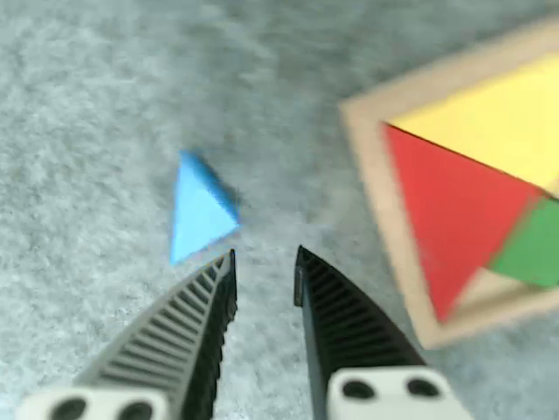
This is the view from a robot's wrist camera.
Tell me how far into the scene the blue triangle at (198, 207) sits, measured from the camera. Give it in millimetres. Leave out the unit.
144

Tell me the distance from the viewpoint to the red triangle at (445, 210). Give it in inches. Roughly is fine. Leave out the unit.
6

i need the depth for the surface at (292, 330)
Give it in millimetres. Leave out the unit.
187

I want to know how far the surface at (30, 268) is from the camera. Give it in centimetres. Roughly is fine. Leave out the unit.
17

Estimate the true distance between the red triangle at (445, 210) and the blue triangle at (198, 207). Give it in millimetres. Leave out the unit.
93

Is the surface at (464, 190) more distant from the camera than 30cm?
nope

